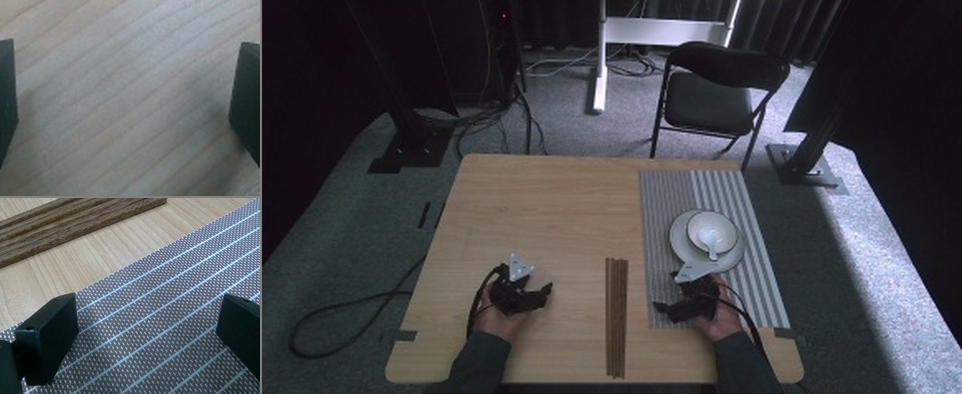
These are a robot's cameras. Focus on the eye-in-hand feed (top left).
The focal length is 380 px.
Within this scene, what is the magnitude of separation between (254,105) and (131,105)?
35 mm

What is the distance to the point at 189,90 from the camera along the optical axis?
0.372 feet

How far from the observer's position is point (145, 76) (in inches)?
4.47

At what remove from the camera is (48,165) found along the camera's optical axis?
0.101 m

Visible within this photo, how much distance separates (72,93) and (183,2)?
0.160 feet

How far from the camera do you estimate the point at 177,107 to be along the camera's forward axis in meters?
0.111

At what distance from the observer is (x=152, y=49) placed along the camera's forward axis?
4.62 inches

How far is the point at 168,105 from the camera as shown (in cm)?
11.1

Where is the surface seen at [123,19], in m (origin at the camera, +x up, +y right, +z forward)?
(0.025, -0.002, 0.120)

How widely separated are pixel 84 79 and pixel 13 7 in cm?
3.5

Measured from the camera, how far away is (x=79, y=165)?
102 millimetres

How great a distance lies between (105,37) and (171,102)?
0.093 ft

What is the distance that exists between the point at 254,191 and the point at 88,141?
0.147 feet

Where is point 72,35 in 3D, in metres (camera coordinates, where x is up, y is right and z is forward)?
(0.019, -0.018, 0.116)

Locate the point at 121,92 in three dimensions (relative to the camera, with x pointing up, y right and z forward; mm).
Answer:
(2, -3, 111)

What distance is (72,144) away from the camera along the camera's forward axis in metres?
0.103

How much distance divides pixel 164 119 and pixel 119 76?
18 mm

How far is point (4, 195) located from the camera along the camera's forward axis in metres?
0.097
